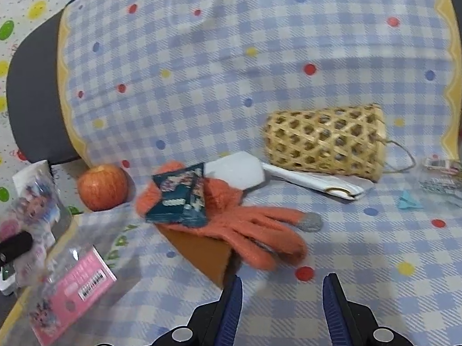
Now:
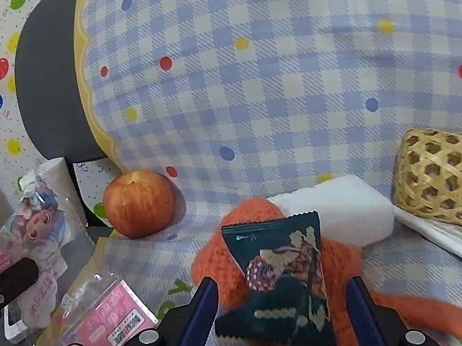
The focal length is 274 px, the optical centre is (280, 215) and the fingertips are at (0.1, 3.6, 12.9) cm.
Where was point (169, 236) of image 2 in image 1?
[124, 206]
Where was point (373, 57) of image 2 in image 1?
[246, 72]
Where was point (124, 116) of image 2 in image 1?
[94, 125]
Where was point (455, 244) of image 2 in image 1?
[305, 179]
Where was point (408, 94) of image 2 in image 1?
[271, 92]
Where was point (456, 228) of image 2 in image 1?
[312, 173]
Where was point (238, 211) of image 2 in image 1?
[162, 169]
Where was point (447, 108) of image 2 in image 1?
[300, 96]
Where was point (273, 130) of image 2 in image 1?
[187, 126]
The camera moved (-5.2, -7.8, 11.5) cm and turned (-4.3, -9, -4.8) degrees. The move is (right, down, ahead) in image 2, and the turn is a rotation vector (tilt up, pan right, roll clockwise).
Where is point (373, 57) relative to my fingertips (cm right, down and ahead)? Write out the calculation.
In image 1: (246, 72)
Lens distortion: too large to triangulate
Depth ~ 17.5 cm
Right of the camera ~ 7.1 cm
Down from the camera ~ -12.0 cm
From the fingertips = (right, down, depth) - fingertips = (7.1, -12.0, 17.5) - (0.1, 3.6, 12.9) = (7.0, -15.6, 4.6) cm
Between the fingers? no
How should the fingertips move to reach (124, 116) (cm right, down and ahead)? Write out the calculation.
In image 1: (94, 125)
Lens distortion: too large to triangulate
Depth ~ 23.3 cm
Right of the camera ~ -15.9 cm
Down from the camera ~ -10.0 cm
From the fingertips = (right, down, depth) - fingertips = (-15.9, -10.0, 23.3) - (0.1, 3.6, 12.9) = (-16.0, -13.6, 10.4) cm
Between the fingers? no
